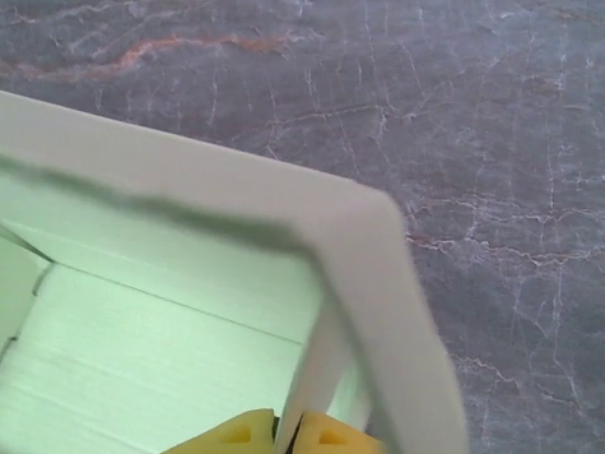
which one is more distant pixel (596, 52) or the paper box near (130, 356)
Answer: pixel (596, 52)
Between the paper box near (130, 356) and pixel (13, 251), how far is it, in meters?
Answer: approx. 0.063 m
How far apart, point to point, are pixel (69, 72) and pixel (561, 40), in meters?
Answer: approx. 0.239 m
